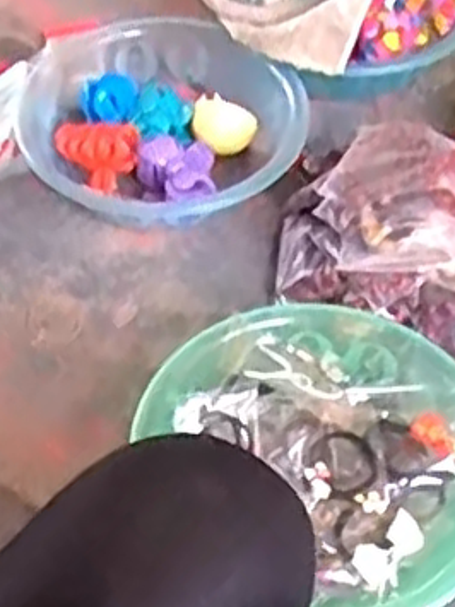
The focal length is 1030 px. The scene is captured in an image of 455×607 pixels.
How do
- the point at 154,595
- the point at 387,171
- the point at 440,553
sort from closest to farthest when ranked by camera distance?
the point at 154,595 → the point at 440,553 → the point at 387,171

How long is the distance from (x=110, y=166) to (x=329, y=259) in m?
0.199

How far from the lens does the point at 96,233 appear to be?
0.862 meters

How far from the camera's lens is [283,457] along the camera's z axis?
0.666 m

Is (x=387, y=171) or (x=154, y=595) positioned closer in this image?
(x=154, y=595)

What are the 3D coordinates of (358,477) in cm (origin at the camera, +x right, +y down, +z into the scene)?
(8.4, 11.3, 66.6)

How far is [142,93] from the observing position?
916 mm

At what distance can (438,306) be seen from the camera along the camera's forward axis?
783 mm

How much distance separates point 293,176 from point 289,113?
66mm

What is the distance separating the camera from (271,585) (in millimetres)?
445

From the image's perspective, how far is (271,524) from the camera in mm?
445

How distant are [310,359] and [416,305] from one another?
4.31 inches

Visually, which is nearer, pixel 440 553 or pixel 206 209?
pixel 440 553

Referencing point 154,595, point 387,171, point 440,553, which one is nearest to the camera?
point 154,595

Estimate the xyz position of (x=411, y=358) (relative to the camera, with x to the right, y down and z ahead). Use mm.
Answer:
(132, 40, 755)

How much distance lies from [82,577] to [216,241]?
480mm

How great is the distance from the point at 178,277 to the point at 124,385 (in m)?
0.105

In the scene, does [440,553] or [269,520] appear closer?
[269,520]

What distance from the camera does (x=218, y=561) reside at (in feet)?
1.423

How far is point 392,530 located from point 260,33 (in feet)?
1.490

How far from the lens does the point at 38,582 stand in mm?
420

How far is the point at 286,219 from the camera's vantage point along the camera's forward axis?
0.858 m

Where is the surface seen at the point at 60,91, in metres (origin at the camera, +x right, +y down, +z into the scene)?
(-0.148, -0.187, 0.919)
